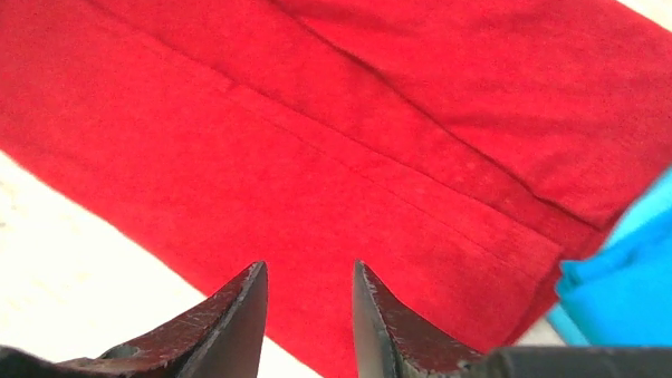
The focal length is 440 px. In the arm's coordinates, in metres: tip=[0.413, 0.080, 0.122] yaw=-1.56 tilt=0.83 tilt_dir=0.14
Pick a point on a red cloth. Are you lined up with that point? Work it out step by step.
Red cloth: pixel (450, 120)
Going straight down, the gripper lands at: (342, 242)
Error right in the picture: about 0.058 m
Error up in the picture: about 0.066 m
Picture right, in the arm's axes = (cos(yaw), sin(yaw)) = (cos(-1.56), sin(-1.56)) = (0.011, -1.000)
Picture up, in the arm's axes = (-sin(yaw), cos(yaw)) = (1.000, 0.011)
Move = error right * picture right + error up * picture up = 0.058 * (0.011, -1.000) + 0.066 * (1.000, 0.011) = (0.067, -0.057) m
New position = tip + move = (0.413, 0.080) + (0.067, -0.057) = (0.480, 0.023) m
Length of the move = sqrt(0.067^2 + (-0.057)^2) = 0.088 m
Lined up (within 0.02 m)? 0.088 >= 0.02, so no
